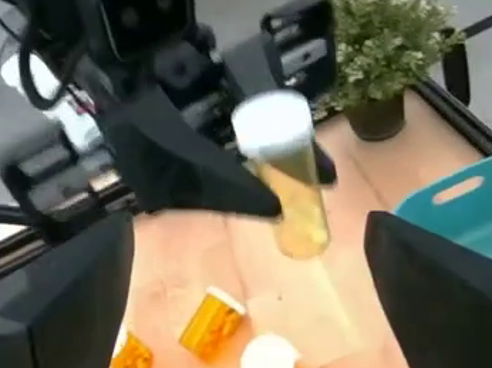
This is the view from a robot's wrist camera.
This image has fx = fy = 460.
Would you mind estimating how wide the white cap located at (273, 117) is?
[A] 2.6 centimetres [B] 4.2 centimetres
A
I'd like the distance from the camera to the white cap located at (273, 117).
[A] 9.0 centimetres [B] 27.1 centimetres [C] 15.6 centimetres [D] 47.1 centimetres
C
